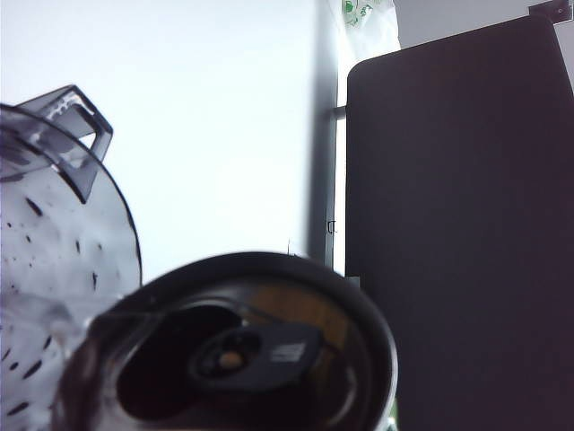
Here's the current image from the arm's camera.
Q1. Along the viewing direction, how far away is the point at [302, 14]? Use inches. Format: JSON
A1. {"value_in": 24.1}

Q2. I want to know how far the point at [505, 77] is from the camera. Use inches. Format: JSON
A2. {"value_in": 23.3}

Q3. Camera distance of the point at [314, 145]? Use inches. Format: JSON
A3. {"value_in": 23.2}

